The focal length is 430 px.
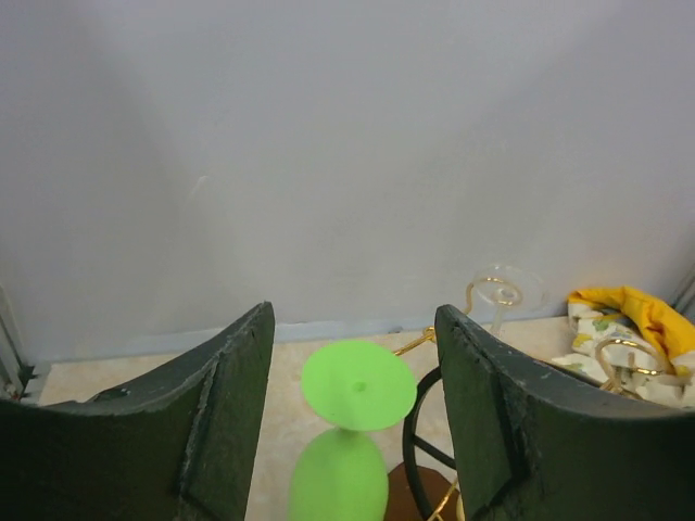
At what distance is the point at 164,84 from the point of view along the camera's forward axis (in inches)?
17.36

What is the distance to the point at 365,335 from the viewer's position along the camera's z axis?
0.693 meters

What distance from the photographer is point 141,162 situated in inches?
18.93

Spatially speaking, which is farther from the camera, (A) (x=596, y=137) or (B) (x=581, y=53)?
(A) (x=596, y=137)

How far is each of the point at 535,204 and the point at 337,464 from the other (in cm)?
52.5

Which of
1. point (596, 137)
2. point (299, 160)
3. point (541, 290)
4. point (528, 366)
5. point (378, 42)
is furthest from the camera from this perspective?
point (541, 290)

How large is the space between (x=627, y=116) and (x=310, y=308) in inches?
21.70

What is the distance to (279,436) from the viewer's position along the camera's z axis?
520 mm

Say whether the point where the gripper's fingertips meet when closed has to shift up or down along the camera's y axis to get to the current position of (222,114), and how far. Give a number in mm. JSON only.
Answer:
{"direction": "up", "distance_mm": 184}

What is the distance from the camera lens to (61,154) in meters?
0.455

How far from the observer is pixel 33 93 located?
0.417m

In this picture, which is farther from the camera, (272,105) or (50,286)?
(50,286)

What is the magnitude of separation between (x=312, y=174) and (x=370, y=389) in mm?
338

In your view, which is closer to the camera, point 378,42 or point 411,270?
point 378,42

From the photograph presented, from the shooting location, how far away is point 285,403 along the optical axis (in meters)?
0.561

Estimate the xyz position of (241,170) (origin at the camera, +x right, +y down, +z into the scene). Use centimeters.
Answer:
(-13.6, -11.0, 51.8)

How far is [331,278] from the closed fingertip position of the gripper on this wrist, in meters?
0.501

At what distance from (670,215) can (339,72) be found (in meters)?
0.665

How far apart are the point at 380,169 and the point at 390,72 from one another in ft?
0.401

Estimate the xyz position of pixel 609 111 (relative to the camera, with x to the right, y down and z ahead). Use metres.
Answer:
(0.366, -0.214, 0.598)

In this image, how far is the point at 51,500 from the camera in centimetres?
4.7

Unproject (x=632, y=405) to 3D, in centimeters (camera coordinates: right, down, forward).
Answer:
(4.4, 2.3, 6.6)

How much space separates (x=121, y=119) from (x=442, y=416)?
0.534 meters

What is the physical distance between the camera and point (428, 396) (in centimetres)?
60.1

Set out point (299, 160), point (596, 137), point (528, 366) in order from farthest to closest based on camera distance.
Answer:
point (596, 137), point (299, 160), point (528, 366)

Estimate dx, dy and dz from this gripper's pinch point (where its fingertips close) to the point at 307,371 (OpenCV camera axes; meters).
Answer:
(-0.030, 0.053, 0.127)

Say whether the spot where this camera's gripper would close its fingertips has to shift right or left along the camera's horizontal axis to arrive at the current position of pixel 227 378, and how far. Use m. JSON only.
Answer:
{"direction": "left", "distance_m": 0.029}
